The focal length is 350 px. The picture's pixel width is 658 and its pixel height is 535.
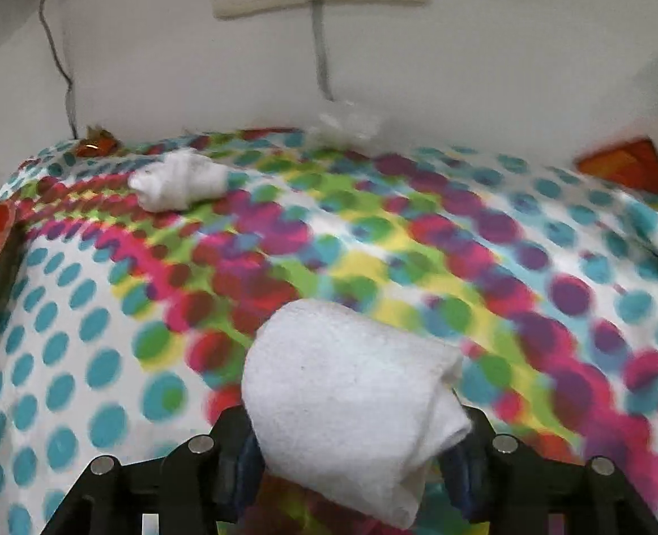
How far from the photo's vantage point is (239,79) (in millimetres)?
270

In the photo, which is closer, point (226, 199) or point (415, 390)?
point (415, 390)

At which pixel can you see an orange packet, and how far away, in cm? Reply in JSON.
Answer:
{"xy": [619, 164], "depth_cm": 19.4}

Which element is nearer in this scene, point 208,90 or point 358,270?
point 358,270

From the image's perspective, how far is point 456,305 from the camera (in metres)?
0.150

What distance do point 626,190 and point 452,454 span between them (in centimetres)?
26.9

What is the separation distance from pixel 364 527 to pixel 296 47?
0.988 feet

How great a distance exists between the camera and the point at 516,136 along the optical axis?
0.759 ft

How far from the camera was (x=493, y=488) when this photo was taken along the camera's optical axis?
6.0 cm

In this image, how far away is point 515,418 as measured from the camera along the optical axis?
0.360 feet

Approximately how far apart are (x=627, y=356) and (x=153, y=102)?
17.27 inches

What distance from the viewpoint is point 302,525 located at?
94mm

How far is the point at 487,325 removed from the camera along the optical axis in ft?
0.462

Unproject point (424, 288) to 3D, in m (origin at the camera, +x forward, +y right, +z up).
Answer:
(0.159, 0.045, -0.010)

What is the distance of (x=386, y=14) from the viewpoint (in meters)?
0.199

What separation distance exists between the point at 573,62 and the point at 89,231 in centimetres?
39.0

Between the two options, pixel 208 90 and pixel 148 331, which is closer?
pixel 148 331

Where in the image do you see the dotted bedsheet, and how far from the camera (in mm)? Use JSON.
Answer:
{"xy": [70, 357], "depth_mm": 153}

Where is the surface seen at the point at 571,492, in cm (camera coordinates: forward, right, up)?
(5.4, 5.6, -5.2)

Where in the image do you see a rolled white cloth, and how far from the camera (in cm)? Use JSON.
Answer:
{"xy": [353, 391], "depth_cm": 7.3}
